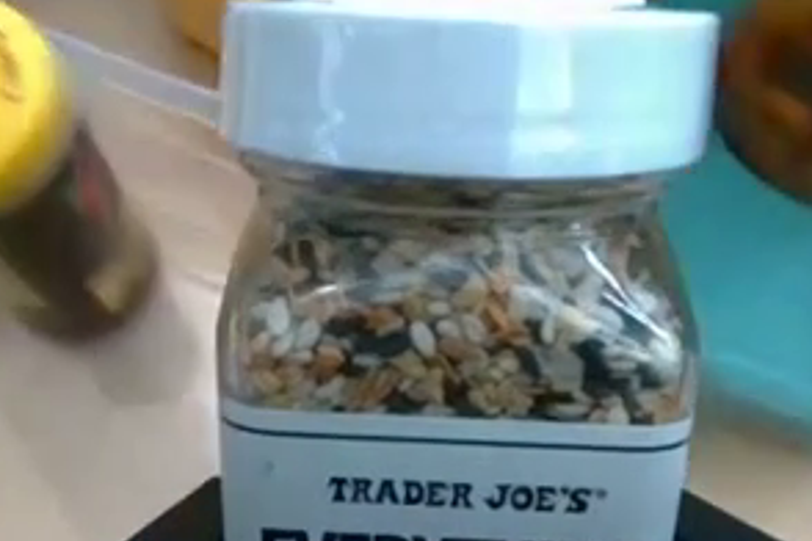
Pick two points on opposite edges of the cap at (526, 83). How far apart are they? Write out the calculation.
Physical size ≈ 3.9 cm
Edge pixels: (222, 75), (710, 89)
Size in the image = √((710 − 222)² + (89 − 75)²) = 488 px
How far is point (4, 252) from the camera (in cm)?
21.5
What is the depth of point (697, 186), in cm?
30.4
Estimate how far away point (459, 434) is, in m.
0.07
